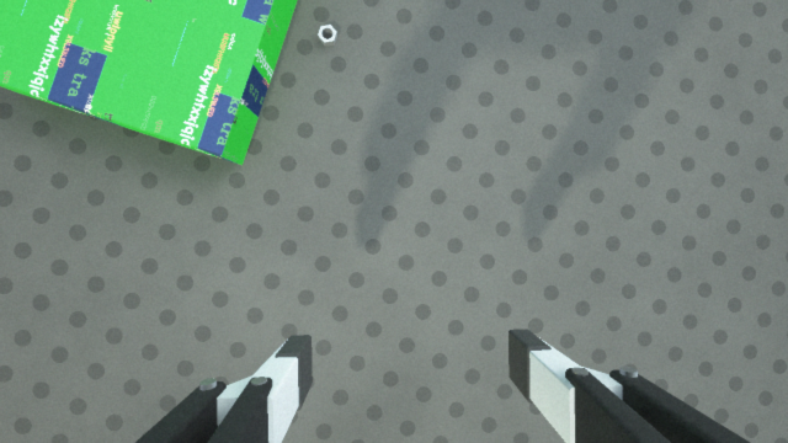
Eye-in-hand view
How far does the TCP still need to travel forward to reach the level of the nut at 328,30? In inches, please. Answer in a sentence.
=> The approach-axis offset between the TCP and the nut at 328,30 is 2.3 inches.
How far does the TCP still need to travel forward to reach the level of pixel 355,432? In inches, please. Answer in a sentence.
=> The approach-axis offset between the TCP and pixel 355,432 is 2.2 inches.
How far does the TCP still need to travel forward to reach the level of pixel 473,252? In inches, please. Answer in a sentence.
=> The approach-axis offset between the TCP and pixel 473,252 is 2.4 inches.
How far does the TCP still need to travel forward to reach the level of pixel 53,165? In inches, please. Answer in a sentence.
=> The approach-axis offset between the TCP and pixel 53,165 is 2.1 inches.
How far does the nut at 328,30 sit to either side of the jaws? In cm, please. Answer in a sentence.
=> Compared with the fingertips, the nut at 328,30 sits off to the side by 4.5 centimetres left.
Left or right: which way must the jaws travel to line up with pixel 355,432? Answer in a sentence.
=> To line up with pixel 355,432, the gripper must shift left.
